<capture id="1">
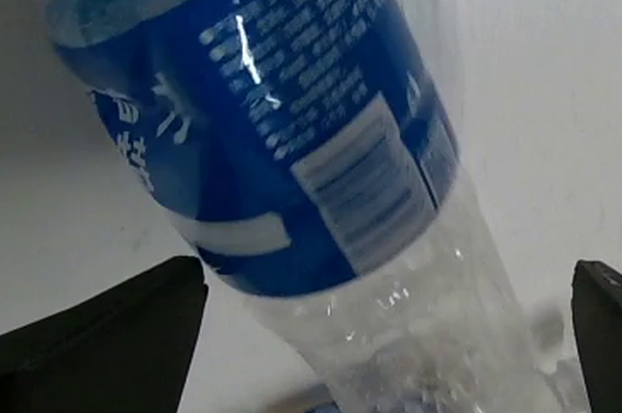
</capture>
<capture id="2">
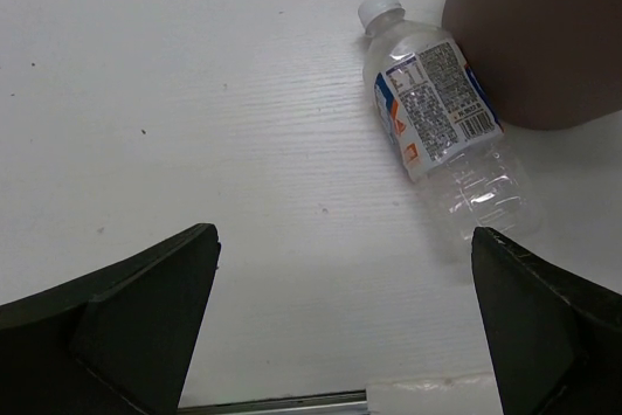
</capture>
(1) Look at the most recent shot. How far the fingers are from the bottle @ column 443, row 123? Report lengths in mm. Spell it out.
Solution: One hundred sixty-one millimetres
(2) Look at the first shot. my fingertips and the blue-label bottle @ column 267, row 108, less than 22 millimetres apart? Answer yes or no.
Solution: No
